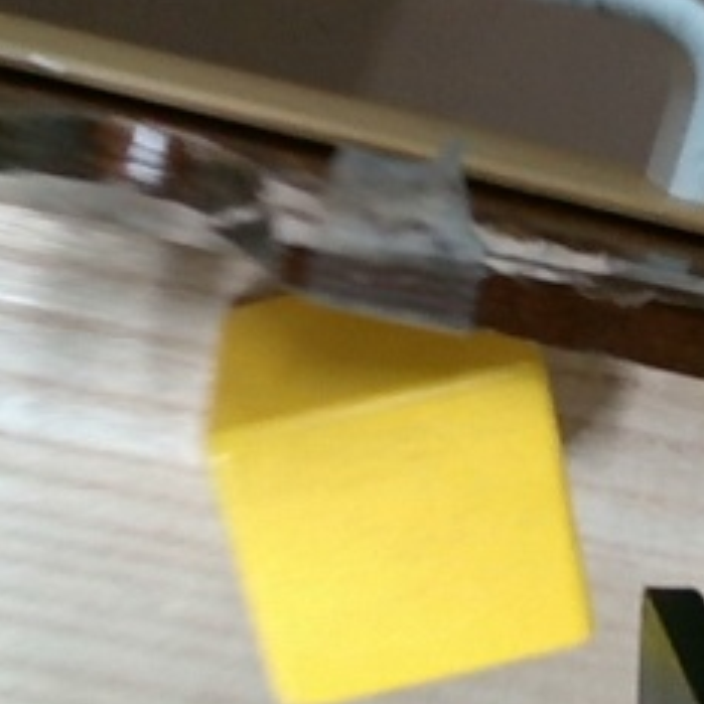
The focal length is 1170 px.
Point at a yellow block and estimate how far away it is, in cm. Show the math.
Pixel: (394, 506)
Opposite edges: (222, 518), (562, 447)
Apparent size = sqrt((562 - 222)^2 + (518 - 447)^2) = 347 px
True size: about 5.5 cm
Distance from the camera = focal length * true size / apparent size = 1170 * 5.5 / 347 = 18.5 cm
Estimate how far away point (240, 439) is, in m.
0.181
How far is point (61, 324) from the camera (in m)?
0.218
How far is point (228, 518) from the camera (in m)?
0.186
